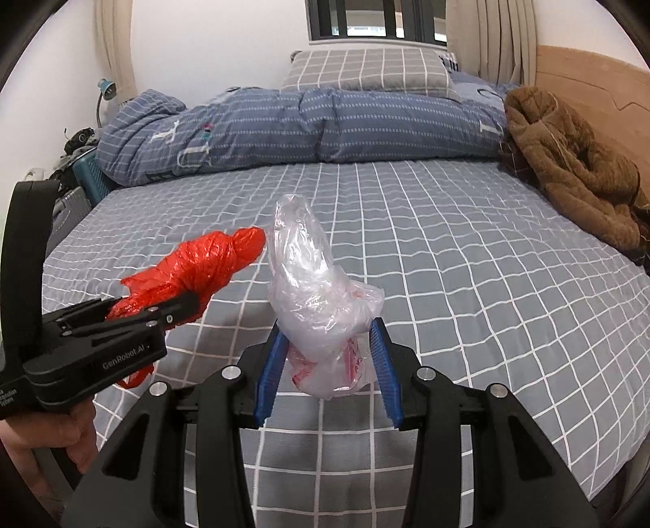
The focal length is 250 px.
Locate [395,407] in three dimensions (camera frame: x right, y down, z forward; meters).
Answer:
(0.019, 0.043, 0.064)

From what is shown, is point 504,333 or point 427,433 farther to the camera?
point 504,333

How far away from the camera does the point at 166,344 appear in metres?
0.247

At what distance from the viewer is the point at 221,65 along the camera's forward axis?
822mm

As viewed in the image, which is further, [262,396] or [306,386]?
[306,386]

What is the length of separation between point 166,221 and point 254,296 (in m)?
0.392

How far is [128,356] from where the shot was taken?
3.30 inches

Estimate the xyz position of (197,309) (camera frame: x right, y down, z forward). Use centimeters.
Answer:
(-10.2, 3.4, 17.1)

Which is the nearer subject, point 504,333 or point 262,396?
point 262,396

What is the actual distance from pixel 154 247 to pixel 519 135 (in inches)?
37.91

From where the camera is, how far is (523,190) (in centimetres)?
52.6

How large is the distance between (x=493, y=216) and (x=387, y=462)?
460mm

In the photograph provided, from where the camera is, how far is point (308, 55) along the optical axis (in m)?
0.759

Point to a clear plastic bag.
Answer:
(313, 292)

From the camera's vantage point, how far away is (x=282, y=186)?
1.931ft

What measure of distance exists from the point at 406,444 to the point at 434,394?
0.153 meters

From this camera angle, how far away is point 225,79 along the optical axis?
2.857ft

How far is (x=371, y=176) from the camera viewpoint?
601 mm
